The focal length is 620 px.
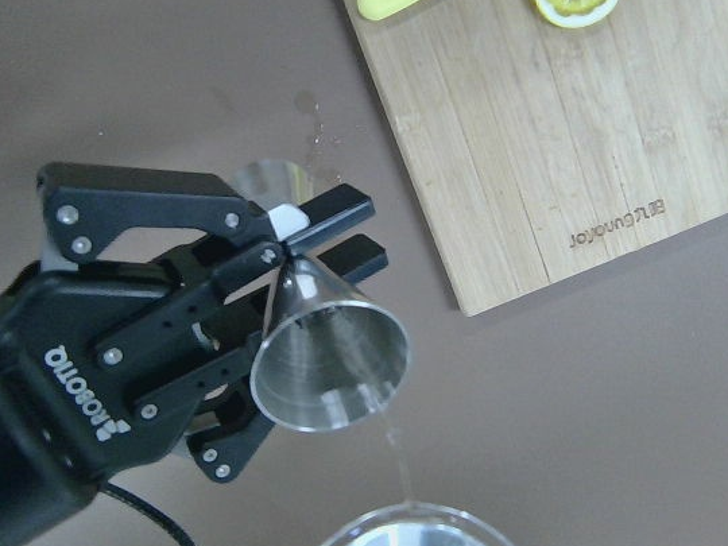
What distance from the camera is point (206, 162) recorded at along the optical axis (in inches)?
16.54

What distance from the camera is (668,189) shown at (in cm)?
43.0

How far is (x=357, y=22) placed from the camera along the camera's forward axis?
0.391m

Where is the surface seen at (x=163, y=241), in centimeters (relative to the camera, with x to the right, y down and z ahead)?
(-13.9, -2.2, 43.2)

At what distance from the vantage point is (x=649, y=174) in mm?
427

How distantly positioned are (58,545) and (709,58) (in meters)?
0.584

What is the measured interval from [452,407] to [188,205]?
33.6 cm

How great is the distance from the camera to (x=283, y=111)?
41.6 cm

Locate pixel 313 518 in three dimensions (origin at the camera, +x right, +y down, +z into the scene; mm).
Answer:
(-39, 191, 489)

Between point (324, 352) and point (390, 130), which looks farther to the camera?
point (390, 130)

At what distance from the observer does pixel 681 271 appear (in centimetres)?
46.3

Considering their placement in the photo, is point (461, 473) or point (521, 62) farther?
point (461, 473)

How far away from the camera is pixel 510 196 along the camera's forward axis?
424 millimetres

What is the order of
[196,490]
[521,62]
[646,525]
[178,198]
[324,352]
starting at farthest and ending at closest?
[646,525]
[196,490]
[521,62]
[324,352]
[178,198]

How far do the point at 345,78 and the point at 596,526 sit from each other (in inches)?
15.81

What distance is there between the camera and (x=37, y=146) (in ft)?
1.343

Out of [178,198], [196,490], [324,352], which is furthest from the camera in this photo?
[196,490]

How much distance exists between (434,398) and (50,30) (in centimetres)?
36.5

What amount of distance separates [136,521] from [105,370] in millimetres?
336

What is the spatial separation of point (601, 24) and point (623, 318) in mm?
210

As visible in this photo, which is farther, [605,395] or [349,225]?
[605,395]

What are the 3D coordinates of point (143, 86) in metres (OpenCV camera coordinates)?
(-0.145, -0.122, 0.406)

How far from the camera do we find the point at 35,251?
0.425 meters
